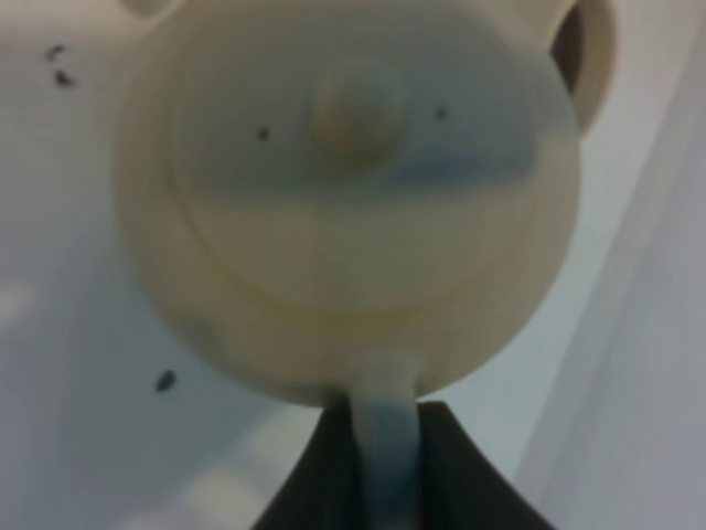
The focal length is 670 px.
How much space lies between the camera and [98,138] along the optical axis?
15.8 cm

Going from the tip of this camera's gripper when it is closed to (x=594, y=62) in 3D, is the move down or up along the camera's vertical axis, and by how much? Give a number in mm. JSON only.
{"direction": "up", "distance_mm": 97}

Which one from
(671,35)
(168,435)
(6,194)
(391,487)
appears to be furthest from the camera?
(671,35)

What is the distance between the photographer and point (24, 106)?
144 mm

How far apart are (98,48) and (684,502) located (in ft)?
1.307

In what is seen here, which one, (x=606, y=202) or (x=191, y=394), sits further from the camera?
(x=606, y=202)

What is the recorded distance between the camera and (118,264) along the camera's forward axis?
0.563 ft

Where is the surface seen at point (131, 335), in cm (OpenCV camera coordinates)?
(-6.0, 1.8, 18.2)

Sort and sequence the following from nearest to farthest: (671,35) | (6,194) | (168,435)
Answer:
(6,194), (168,435), (671,35)

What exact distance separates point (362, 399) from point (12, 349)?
9.6 centimetres

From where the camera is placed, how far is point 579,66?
0.728 feet

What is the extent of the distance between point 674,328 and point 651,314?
1.5 cm

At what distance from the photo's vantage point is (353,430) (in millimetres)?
104

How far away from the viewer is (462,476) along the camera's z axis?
90 mm

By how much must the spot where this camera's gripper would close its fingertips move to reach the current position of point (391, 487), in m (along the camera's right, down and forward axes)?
(0.003, 0.003, -0.020)

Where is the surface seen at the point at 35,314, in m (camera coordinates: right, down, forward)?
(-0.076, 0.011, 0.160)

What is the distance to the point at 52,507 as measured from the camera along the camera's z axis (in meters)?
0.180

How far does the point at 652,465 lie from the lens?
40.7 cm

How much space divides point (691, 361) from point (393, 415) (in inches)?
14.11

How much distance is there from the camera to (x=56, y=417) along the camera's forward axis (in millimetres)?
173

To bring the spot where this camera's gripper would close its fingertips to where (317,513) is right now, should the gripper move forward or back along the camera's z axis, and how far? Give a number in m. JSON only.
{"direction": "back", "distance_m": 0.037}

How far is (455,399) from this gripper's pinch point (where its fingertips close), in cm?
20.3

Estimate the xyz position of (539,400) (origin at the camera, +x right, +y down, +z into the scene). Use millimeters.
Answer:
(104, 75, 382)

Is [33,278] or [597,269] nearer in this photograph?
[33,278]
